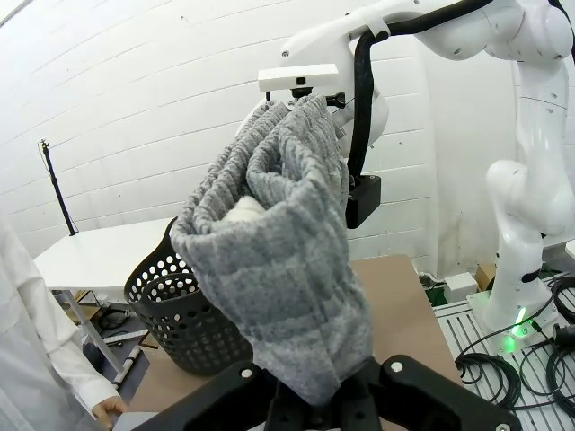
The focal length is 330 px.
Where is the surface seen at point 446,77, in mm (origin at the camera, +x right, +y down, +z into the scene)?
(806, -716, 1395)

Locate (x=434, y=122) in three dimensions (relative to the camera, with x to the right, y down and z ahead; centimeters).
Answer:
(75.5, -49.4, 149.1)

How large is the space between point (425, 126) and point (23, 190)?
271.0cm

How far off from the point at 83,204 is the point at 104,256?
3.162 feet

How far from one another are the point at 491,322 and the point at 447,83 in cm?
125.5

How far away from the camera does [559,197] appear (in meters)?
0.45

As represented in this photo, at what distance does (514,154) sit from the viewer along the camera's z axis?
4.884 ft

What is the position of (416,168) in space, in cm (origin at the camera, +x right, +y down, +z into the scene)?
(68.6, -26.9, 160.8)

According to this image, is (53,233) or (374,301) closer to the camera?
(374,301)

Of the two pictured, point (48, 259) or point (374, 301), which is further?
point (48, 259)

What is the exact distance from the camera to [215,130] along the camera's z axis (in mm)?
1639

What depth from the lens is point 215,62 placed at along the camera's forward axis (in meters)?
1.52

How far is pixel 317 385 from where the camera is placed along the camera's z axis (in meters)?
0.09

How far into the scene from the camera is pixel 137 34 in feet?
4.79

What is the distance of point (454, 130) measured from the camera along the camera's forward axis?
1.49 metres

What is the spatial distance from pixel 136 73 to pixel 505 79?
2.02 m

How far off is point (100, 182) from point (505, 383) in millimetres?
2157

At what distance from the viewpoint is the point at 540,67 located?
1.259ft

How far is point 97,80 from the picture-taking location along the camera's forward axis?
61.41 inches

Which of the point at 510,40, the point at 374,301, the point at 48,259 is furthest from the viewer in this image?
the point at 48,259

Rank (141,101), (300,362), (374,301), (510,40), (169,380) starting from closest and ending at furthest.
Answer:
(300,362)
(510,40)
(169,380)
(374,301)
(141,101)

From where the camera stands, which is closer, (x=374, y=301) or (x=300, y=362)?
(x=300, y=362)

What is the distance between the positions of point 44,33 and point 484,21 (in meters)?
2.31
